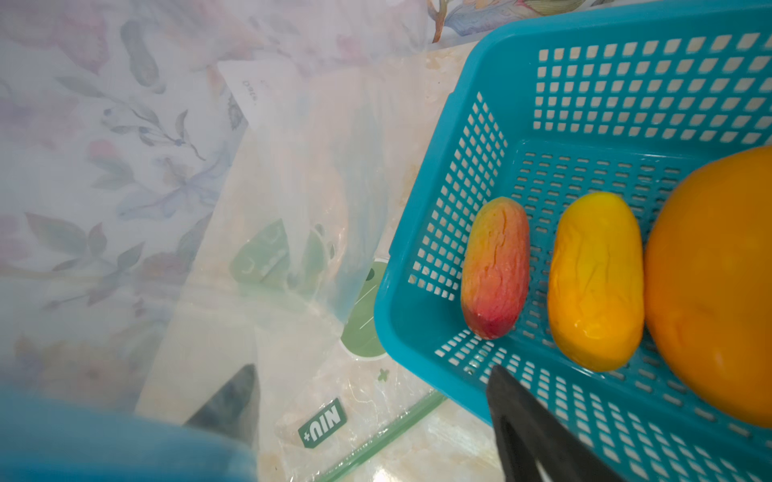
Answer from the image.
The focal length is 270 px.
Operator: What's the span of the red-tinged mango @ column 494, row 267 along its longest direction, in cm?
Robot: 11.1 cm
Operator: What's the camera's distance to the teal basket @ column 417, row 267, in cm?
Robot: 21.7 cm
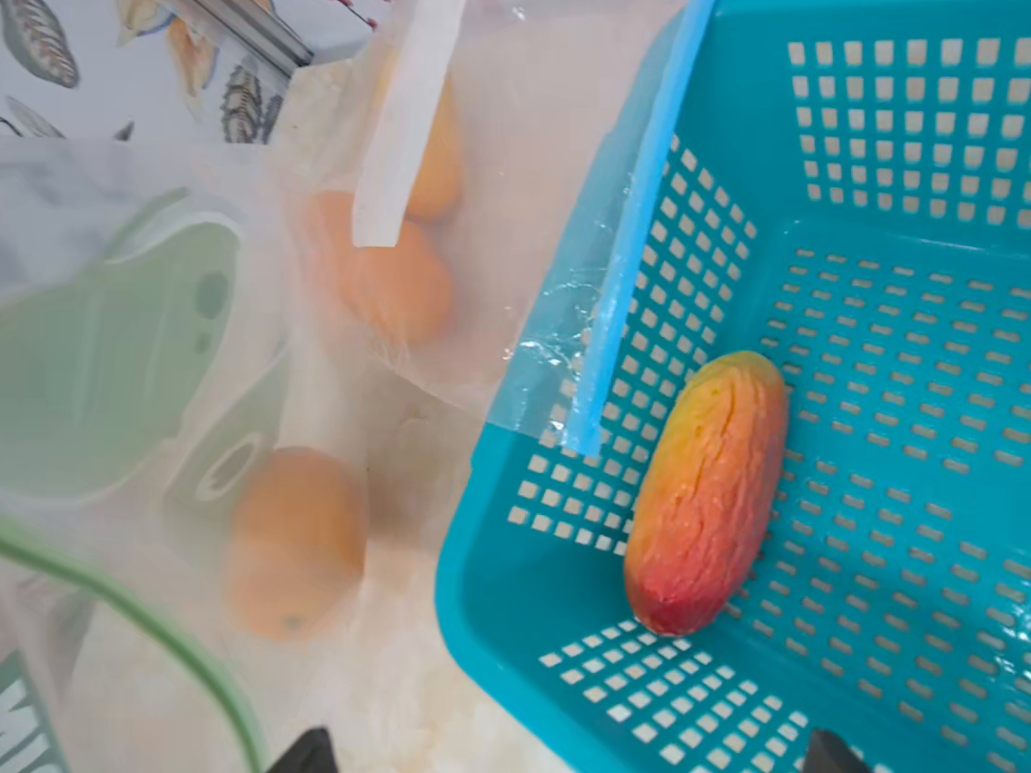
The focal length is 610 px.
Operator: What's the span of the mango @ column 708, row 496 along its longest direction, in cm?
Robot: 11.8 cm
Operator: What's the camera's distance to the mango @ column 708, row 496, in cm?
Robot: 24.6 cm
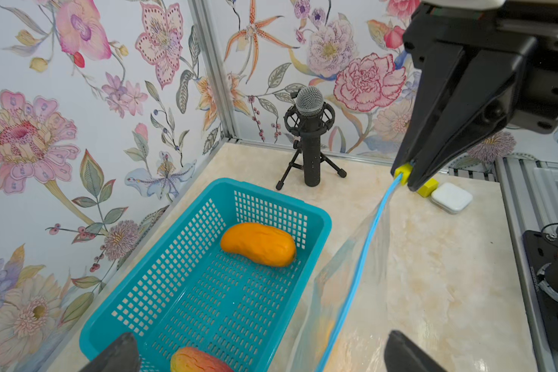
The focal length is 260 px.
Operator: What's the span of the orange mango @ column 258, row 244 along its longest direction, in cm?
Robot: 14.6 cm
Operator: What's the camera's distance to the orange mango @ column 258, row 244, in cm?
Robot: 46.3 cm
